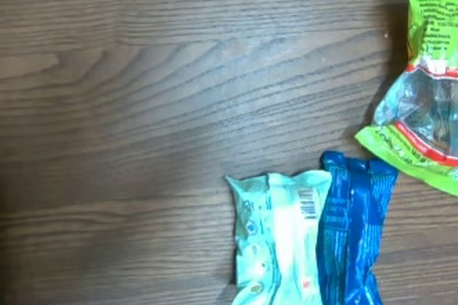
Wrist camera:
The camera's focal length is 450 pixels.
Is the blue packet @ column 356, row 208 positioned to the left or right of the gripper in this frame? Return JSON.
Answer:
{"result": "right"}
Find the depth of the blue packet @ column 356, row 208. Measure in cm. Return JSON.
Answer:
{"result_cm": 35.6}
